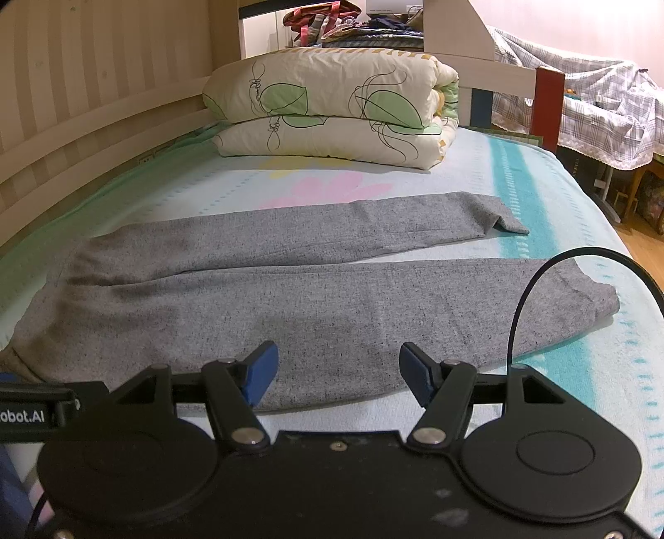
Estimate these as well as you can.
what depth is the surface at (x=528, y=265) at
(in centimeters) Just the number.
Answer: 36
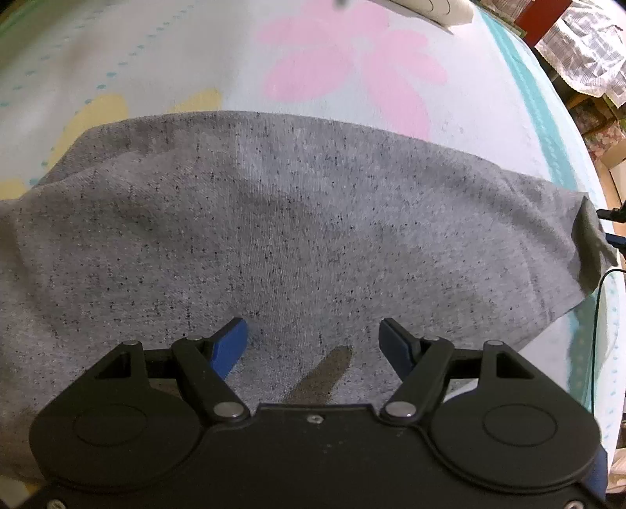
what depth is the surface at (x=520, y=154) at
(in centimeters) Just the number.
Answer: 26
